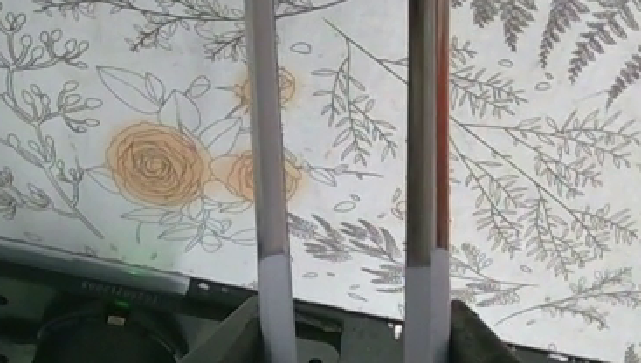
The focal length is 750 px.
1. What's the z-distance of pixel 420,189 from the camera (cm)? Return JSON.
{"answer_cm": 12.2}
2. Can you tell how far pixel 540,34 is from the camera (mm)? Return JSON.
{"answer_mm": 255}
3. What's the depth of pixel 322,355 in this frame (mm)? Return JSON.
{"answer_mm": 342}
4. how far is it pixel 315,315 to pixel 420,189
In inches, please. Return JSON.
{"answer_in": 8.9}
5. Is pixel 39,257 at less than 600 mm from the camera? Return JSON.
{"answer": true}
